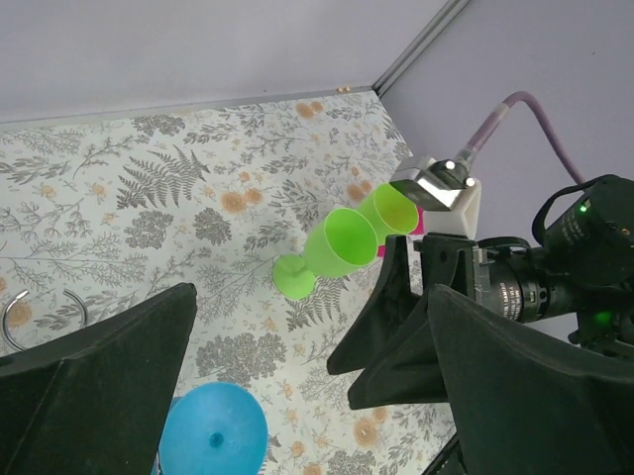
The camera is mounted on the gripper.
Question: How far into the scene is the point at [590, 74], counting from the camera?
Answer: 68.9 centimetres

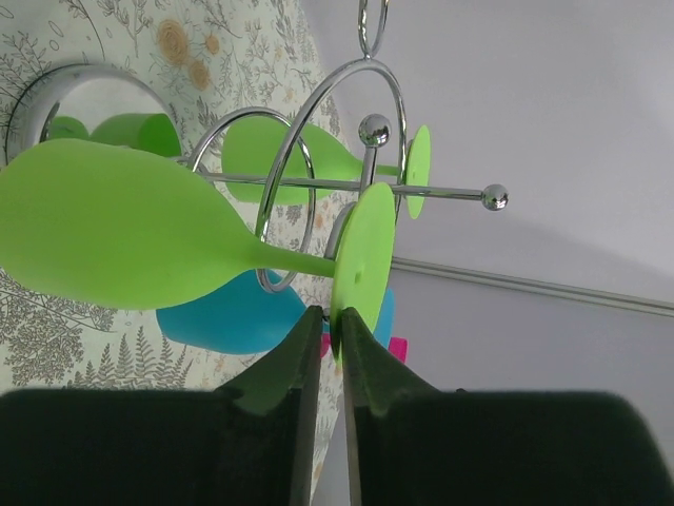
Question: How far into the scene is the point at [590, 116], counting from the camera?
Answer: 60.6 centimetres

